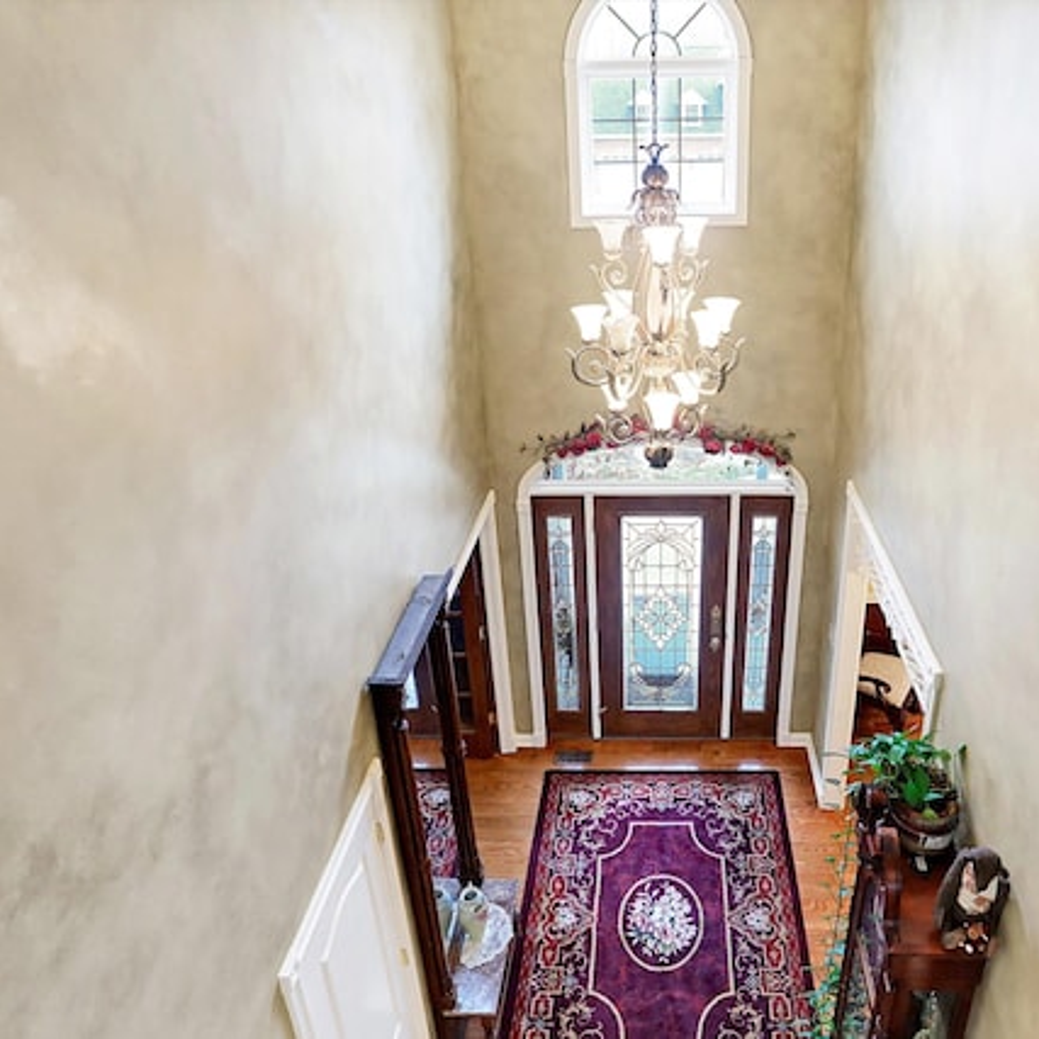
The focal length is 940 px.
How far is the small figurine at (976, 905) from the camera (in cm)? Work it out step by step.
Edge pixels: (986, 847), (955, 949)
Physical size ≈ 32.7 cm
Size in pixels = √((986 - 955)² + (949 - 847)²) = 107 px
Distance = focal length × physical size / size in pixels = 940 × 32.7 / 107 = 287.3 cm
